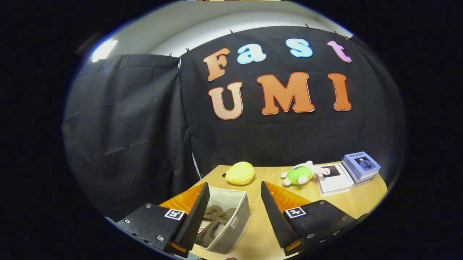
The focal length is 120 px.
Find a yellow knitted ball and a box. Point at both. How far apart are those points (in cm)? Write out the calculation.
Yellow knitted ball: pixel (240, 173), depth ≈ 57.4 cm
Box: pixel (230, 199), depth ≈ 33.0 cm
Gap in the image plane ≈ 4.3 cm
Depth gap = 57.4 - 33.0 = 24.4 cm
Total distance = √(gap in the image plane² + depth gap²) = √(4.3² + 24.4²) = 24.8 cm
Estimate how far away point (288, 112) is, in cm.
73.0
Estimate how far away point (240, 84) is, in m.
0.843
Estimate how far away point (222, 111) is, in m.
0.966
